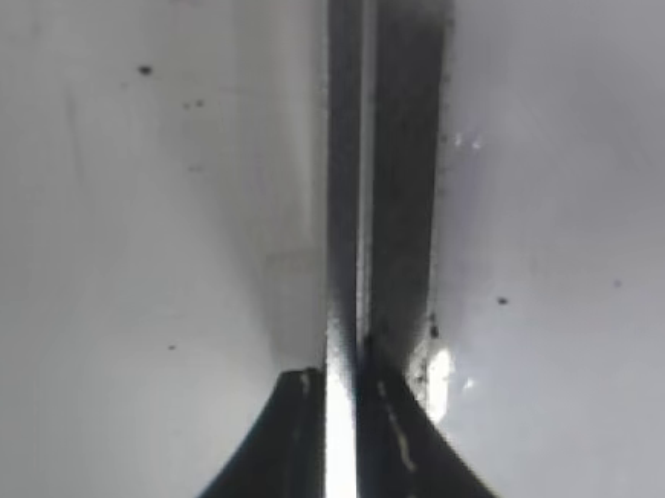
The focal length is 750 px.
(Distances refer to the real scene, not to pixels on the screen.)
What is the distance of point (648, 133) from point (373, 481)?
65 mm

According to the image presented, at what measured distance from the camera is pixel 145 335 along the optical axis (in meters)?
0.127

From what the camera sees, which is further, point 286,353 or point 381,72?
point 286,353

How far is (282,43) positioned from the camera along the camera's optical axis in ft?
0.351

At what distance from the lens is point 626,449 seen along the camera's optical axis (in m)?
0.135

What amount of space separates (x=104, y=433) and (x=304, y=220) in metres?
0.055

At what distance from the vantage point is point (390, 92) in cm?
10.8

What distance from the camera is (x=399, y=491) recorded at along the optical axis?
0.273 ft

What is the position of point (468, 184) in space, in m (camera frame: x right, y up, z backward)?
(0.021, 0.010, -0.114)

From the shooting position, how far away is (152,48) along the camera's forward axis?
10.8cm

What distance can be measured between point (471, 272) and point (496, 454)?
36 mm

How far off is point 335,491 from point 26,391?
0.057 metres

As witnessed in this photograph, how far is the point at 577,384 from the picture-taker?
129 mm

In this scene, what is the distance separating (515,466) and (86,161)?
0.089 meters

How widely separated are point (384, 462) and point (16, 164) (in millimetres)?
72

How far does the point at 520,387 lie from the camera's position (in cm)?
12.8

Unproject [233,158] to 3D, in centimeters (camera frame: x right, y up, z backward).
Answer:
(-1.5, 1.4, -11.5)

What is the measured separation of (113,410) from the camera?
0.133m

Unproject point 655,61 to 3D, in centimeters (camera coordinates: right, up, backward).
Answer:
(4.6, 2.7, -10.9)

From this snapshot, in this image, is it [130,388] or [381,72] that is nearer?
[381,72]

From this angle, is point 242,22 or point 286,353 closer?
point 242,22
